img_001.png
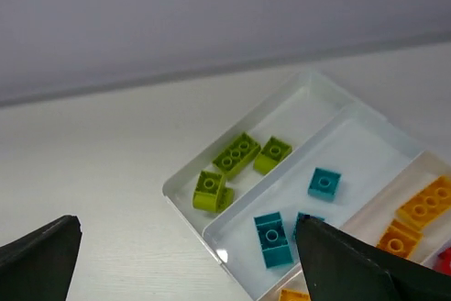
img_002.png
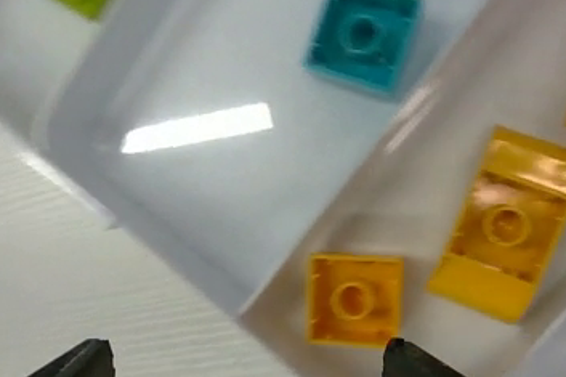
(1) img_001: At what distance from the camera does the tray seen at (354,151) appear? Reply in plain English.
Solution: I'd say 0.460 metres.
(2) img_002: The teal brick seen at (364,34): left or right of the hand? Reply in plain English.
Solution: Right, judging by the image.
